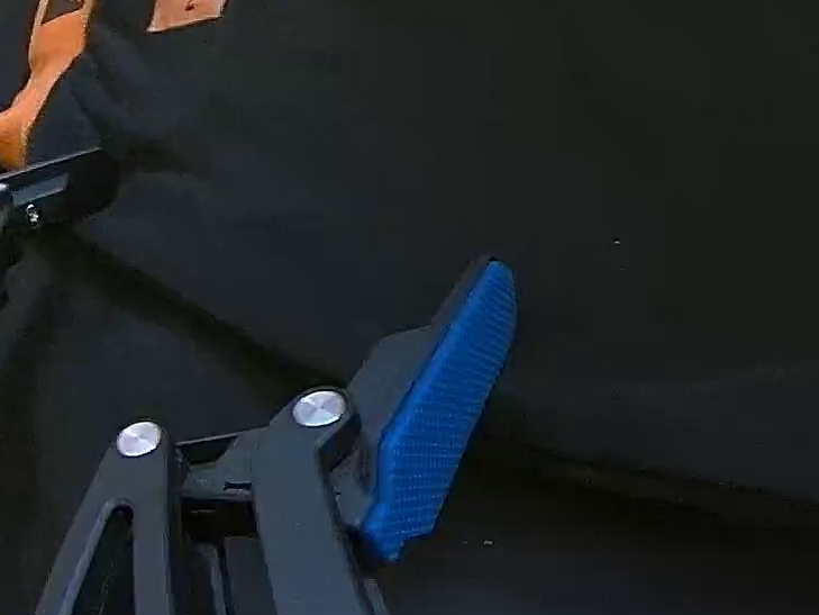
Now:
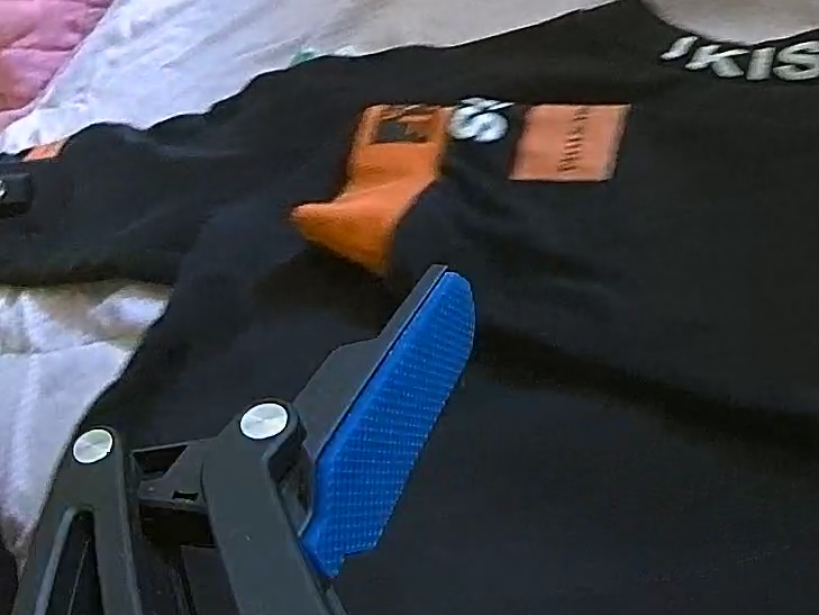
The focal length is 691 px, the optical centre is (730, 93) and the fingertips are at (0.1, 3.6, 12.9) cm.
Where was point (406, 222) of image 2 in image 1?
[40, 119]
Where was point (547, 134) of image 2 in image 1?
out of view
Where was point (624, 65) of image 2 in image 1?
out of view
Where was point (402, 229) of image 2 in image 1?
[36, 131]
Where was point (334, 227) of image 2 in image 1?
out of view
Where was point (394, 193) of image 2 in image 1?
[44, 84]
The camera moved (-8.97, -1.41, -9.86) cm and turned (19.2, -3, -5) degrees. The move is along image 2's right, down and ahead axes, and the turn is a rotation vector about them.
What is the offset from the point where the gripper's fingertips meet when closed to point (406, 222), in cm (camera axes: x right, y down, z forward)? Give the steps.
Match in image 1: (40, 119)
Lens distortion: too large to triangulate
Estimated depth ≈ 23.6 cm
Right of the camera ≈ -12.2 cm
Down from the camera ≈ 4.8 cm
Offset = (right, down, depth) - fingertips = (-12.2, 4.8, 23.6) - (0.1, 3.6, 12.9) = (-12.3, 1.2, 10.7) cm
Would the fingertips close on that exact spot? no
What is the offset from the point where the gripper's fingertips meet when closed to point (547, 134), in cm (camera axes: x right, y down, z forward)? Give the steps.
Match in image 1: out of view, so can't triangulate
Estimated depth ≈ 28.7 cm
Right of the camera ≈ -7.8 cm
Down from the camera ≈ 1.8 cm
Offset = (right, down, depth) - fingertips = (-7.8, 1.8, 28.7) - (0.1, 3.6, 12.9) = (-7.9, -1.8, 15.8) cm
Would the fingertips close on that exact spot? no
